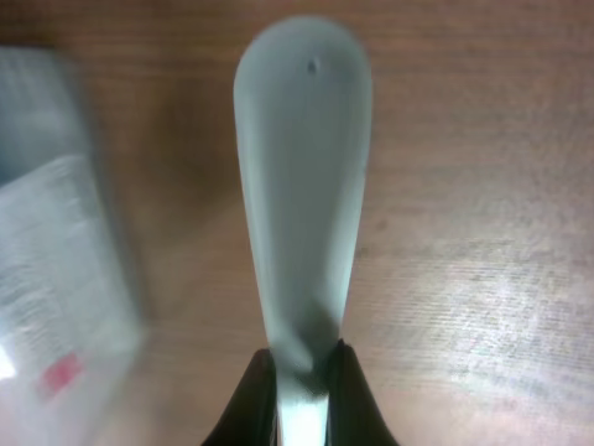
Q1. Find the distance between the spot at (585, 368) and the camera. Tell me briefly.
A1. The z-distance from the camera to the spot at (585, 368) is 212mm.

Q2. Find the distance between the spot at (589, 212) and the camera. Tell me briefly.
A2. The z-distance from the camera to the spot at (589, 212) is 176mm.

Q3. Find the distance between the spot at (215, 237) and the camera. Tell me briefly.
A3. The z-distance from the camera to the spot at (215, 237) is 204mm.

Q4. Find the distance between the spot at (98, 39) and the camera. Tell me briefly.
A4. The z-distance from the camera to the spot at (98, 39) is 168mm.

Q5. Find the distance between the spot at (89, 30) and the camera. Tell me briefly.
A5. The z-distance from the camera to the spot at (89, 30) is 167mm.

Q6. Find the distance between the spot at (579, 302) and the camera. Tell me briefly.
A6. The z-distance from the camera to the spot at (579, 302) is 196mm.

